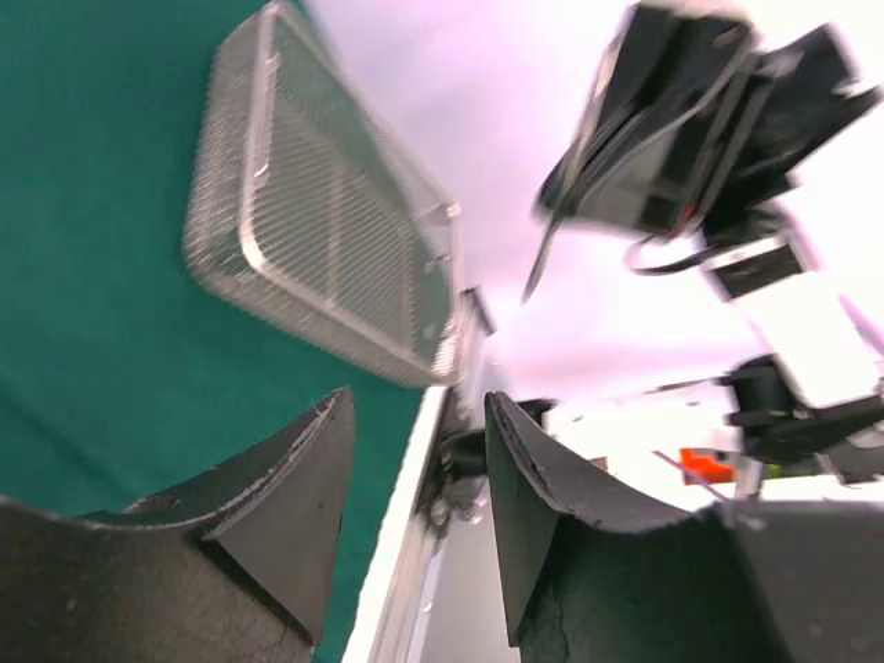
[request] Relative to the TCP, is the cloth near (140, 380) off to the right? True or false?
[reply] false
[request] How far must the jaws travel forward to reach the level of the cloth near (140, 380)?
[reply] Looks like 10.9 centimeters.
